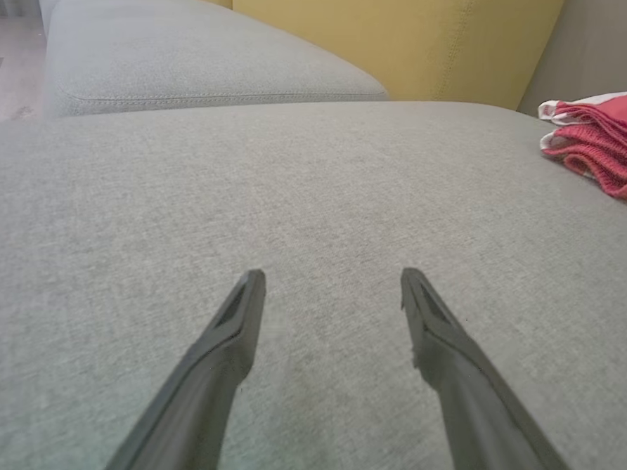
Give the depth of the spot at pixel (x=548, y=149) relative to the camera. Approximately 31.8 cm.
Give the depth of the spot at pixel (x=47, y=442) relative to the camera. Approximately 8.6 cm.
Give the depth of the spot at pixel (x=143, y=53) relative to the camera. Approximately 51.9 cm.
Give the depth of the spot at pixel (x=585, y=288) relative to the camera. Approximately 16.7 cm.
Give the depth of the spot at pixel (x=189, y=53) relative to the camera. Approximately 54.4 cm.
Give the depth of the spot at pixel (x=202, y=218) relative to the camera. Approximately 16.4 cm.
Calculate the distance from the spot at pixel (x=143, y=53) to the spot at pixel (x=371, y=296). Looks like 54.9 cm.
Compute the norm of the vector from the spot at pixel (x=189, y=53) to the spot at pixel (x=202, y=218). Roughly 48.7 cm.
